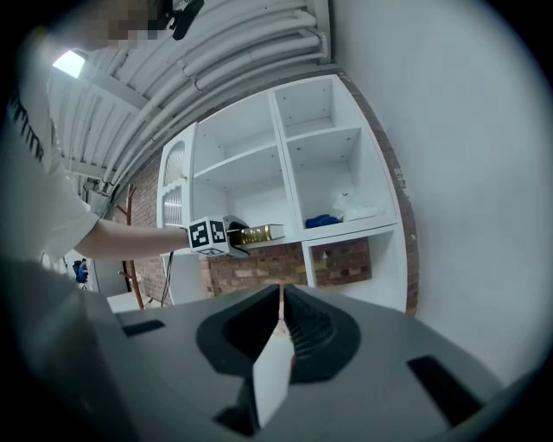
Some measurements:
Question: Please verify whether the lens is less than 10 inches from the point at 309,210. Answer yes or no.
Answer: No.

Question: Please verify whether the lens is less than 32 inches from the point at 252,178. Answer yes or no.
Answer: Yes.

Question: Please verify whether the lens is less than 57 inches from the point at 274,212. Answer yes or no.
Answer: Yes.

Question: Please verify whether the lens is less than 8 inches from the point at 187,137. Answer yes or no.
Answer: No.

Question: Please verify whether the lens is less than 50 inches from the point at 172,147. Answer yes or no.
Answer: Yes.

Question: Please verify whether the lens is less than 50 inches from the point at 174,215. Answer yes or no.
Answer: Yes.

